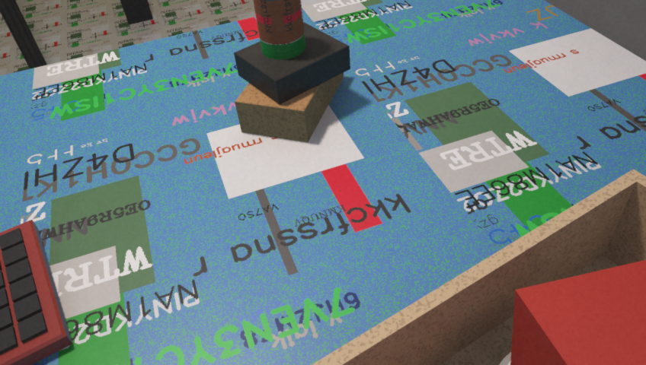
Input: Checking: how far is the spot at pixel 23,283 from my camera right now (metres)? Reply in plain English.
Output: The z-distance from the camera to the spot at pixel 23,283 is 0.380 m.
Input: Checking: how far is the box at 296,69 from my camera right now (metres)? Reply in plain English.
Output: The z-distance from the camera to the box at 296,69 is 0.475 m.
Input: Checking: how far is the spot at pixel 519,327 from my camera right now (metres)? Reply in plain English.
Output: The z-distance from the camera to the spot at pixel 519,327 is 0.236 m.
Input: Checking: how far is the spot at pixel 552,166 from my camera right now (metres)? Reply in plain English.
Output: The z-distance from the camera to the spot at pixel 552,166 is 0.451 m.
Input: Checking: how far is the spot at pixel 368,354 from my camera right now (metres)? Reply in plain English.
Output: The z-distance from the camera to the spot at pixel 368,354 is 0.262 m.
